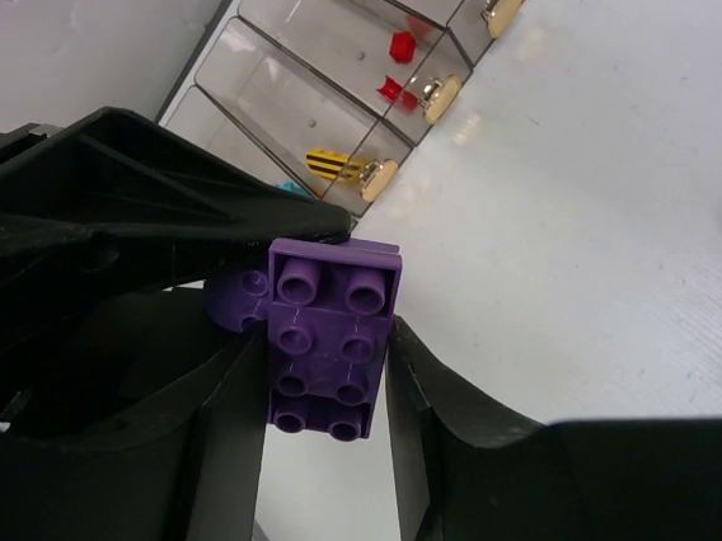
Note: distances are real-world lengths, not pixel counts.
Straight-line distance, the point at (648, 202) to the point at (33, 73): 645 millimeters.
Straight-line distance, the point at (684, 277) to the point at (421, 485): 322 millimeters.
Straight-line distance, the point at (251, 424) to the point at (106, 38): 653 millimeters.
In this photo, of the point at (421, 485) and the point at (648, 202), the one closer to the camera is the point at (421, 485).
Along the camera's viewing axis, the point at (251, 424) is 109 millimeters out.
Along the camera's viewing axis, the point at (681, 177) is 333 millimeters out.
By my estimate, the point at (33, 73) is 566 millimeters from the camera.
